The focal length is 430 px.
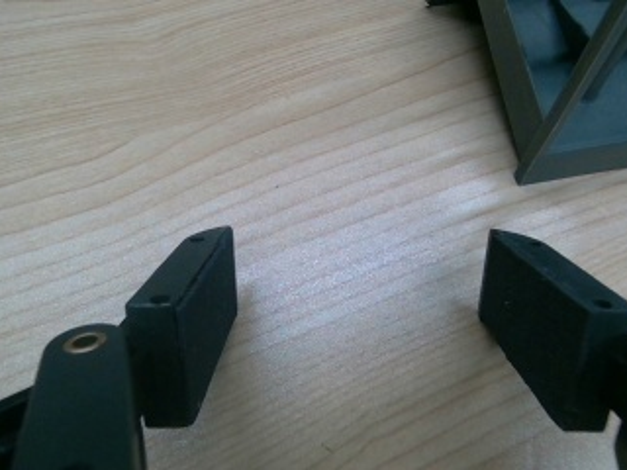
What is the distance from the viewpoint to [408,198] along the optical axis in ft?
0.410

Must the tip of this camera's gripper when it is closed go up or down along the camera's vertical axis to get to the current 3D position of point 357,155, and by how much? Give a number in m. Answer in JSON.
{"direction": "up", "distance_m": 0.032}

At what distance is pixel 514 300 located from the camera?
0.081 m

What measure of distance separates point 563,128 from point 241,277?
98mm

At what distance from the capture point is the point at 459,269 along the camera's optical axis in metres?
0.114

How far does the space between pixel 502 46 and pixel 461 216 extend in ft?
0.175

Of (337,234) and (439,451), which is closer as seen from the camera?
(439,451)

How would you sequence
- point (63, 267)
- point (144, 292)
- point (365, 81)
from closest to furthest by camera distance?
point (144, 292) → point (63, 267) → point (365, 81)

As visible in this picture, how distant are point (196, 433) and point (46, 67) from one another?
5.49 inches

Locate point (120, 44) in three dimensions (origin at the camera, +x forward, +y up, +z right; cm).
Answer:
(16.0, 7.2, -7.2)

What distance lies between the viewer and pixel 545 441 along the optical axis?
3.67 inches

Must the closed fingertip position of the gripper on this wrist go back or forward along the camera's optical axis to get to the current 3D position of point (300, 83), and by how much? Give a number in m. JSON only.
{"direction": "forward", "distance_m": 0.036}

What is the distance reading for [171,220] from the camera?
0.402 ft

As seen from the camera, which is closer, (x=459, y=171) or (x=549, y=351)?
(x=549, y=351)

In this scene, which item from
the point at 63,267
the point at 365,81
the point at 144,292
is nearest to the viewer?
the point at 144,292

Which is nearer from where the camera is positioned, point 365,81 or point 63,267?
point 63,267

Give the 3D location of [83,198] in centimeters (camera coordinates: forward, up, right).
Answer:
(12.6, 1.1, -6.8)

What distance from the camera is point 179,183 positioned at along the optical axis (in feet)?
0.422

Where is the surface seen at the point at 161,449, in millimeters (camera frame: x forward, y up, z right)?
(94, -47, -34)

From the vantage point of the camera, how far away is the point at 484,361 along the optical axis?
0.102 meters

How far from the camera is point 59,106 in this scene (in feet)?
0.474

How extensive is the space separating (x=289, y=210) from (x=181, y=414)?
0.221ft

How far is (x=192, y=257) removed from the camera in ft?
0.260

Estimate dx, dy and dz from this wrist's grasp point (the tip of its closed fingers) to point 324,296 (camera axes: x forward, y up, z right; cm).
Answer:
(-0.3, -0.8, -0.8)

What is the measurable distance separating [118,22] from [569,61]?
0.160 metres

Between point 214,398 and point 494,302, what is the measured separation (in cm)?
6.6

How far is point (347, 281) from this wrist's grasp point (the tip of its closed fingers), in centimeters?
0.5
